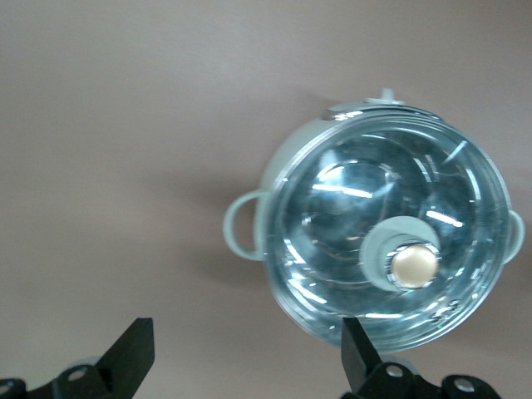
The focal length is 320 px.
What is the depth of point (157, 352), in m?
0.484
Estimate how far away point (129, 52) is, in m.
0.381
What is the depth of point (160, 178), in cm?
42.0
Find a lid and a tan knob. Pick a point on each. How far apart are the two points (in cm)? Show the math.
Lid: pixel (421, 180), depth ≈ 35.4 cm
Tan knob: pixel (414, 263), depth ≈ 25.2 cm
Gap across the image ≈ 9.1 cm
Depth gap = 35.4 - 25.2 = 10.2 cm
Total distance = √(gap across the image² + depth gap²) = √(9.1² + 10.2²) = 13.7 cm
